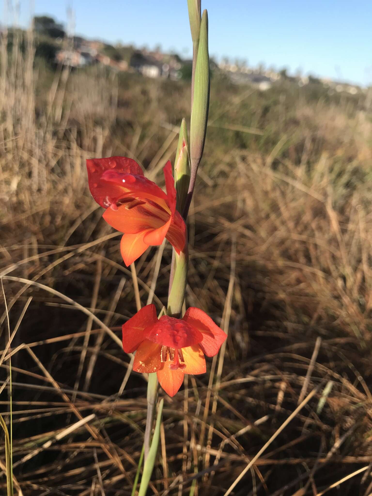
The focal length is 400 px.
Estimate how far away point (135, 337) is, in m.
0.209
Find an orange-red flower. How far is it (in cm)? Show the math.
Pixel: (136, 205)
Endpoints: (96, 158), (178, 253)
Size in pixels = √((178 - 96)² + (253 - 158)²) = 125 px
Actual size ≈ 6.2 cm
Distance = focal length × actual size / size in pixels = 400 × 6.2 / 125 = 19.8 cm
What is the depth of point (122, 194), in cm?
20.0
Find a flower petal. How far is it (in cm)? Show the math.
Pixel: (135, 187)
Endpoints: (101, 175), (166, 199)
Size in pixels = √((166 - 101)² + (199 - 175)²) = 69 px
Actual size ≈ 3.2 cm
Distance = focal length × actual size / size in pixels = 400 × 3.2 / 69 = 18.6 cm
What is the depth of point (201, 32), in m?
0.200
